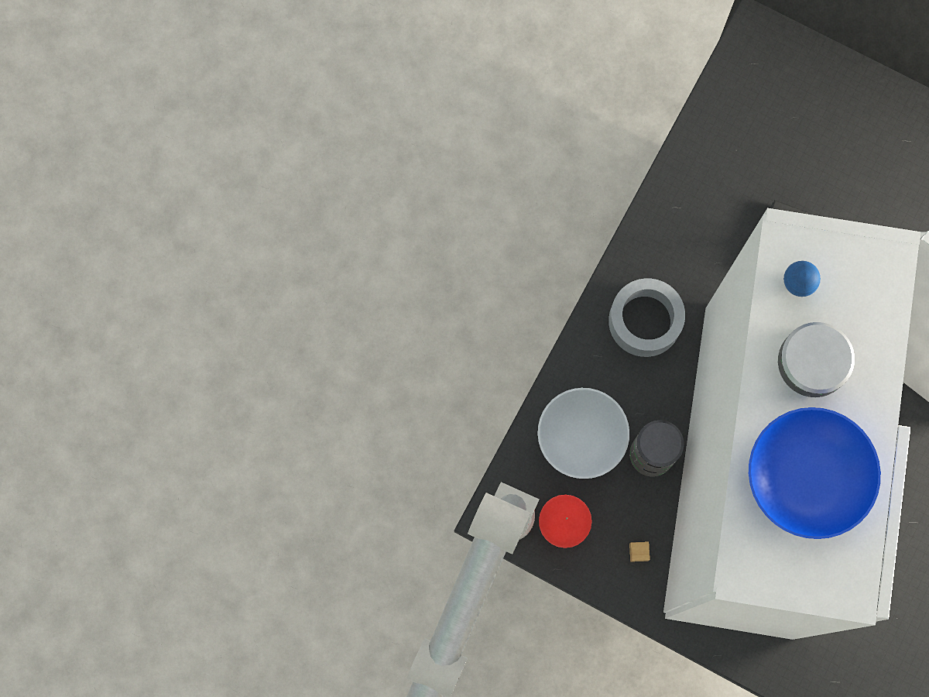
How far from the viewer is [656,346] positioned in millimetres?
2553

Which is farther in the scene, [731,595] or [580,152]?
[580,152]

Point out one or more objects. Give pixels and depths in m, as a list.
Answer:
- bowl (583, 433): 2.573 m

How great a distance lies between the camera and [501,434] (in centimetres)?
346.1

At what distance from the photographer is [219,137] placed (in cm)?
358.2

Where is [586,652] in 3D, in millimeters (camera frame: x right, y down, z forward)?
(236, 587, 3378)

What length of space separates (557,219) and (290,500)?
77.9 centimetres

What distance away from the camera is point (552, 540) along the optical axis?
249.6 cm

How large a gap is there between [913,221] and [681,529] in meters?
0.608

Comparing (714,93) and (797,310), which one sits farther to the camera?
(714,93)

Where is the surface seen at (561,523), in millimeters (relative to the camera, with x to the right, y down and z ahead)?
(138, 249, 2482)

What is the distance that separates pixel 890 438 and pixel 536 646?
145.6 centimetres

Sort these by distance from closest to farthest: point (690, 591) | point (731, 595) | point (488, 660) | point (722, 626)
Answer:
point (731, 595) < point (690, 591) < point (722, 626) < point (488, 660)

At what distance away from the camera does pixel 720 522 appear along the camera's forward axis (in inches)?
80.71

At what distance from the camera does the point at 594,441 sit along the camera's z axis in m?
2.571

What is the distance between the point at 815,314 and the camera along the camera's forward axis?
208.0 cm

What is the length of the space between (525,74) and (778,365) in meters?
1.671

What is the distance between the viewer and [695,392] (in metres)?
2.566
